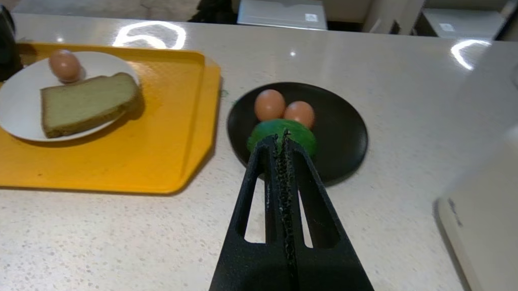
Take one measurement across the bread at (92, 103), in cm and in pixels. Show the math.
Physical size ~ 13.4 cm
Edges: (41, 114), (140, 93)
Size in pixels = sqrt((140 - 41)**2 + (114 - 93)**2) = 101 px
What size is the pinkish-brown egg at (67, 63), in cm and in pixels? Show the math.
Physical size ~ 4.1 cm
Edges: (55, 75), (75, 56)
Size in pixels = sqrt((75 - 55)**2 + (75 - 56)**2) = 28 px
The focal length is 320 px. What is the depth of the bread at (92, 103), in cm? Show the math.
Distance from the camera = focal length * physical size / size in pixels = 320 * 13.4 / 101 = 42.5 cm
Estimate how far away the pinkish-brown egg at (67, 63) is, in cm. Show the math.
Distance from the camera = focal length * physical size / size in pixels = 320 * 4.1 / 28 = 46.9 cm
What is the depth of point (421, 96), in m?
0.552
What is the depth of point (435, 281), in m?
0.358
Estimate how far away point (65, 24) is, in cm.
63.3
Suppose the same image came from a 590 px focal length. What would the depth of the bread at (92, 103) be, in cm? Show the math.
Distance from the camera = focal length * physical size / size in pixels = 590 * 13.4 / 101 = 78.3 cm
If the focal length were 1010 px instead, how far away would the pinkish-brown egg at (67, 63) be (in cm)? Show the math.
Distance from the camera = focal length * physical size / size in pixels = 1010 * 4.1 / 28 = 147.9 cm
